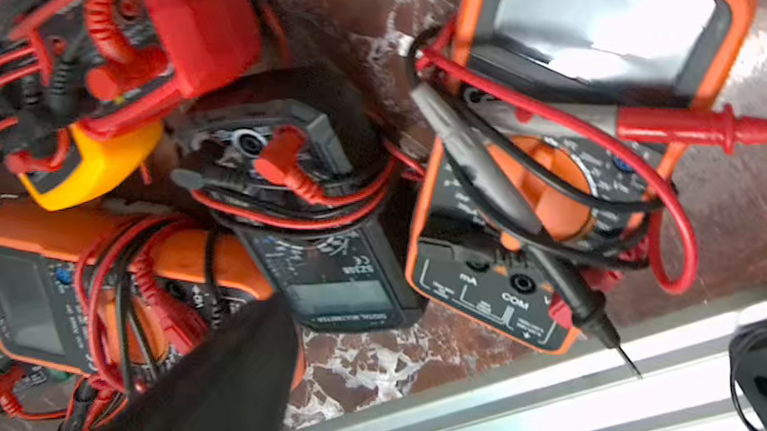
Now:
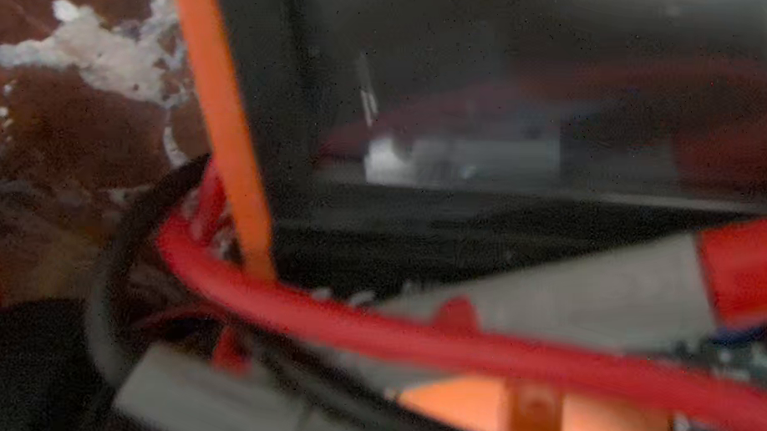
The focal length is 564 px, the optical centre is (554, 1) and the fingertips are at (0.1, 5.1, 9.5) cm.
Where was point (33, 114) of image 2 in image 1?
out of view
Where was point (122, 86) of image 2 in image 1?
out of view
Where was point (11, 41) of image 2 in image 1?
out of view
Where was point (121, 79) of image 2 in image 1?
out of view
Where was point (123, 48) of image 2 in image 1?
out of view
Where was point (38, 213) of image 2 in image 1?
[309, 32]
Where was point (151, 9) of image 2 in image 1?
out of view
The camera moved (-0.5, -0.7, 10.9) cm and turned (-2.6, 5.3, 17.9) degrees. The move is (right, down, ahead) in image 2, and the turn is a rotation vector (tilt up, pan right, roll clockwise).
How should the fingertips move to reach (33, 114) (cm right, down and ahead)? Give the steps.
In image 1: out of view, so can't triangulate
Depth ≈ 11.5 cm
Right of the camera ≈ -10.6 cm
Down from the camera ≈ 2.1 cm
Offset = (right, down, depth) - fingertips = (-10.6, 2.1, 11.5) - (0.1, 5.1, 9.5) = (-10.7, -3.0, 2.0) cm
Is that point where the fingertips would close? no
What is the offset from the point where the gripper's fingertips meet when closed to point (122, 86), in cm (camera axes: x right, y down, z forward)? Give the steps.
In image 1: out of view, so can't triangulate
Depth ≈ 11.2 cm
Right of the camera = (x - centre x) × depth / focal length = (122 - 554) × 11.2 / 564 = -8.6 cm
Down from the camera = (y - centre y) × depth / focal length = (86 - 1) × 11.2 / 564 = 1.7 cm
Offset = (right, down, depth) - fingertips = (-8.6, 1.7, 11.2) - (0.1, 5.1, 9.5) = (-8.7, -3.4, 1.7) cm
Is that point where the fingertips would close? no
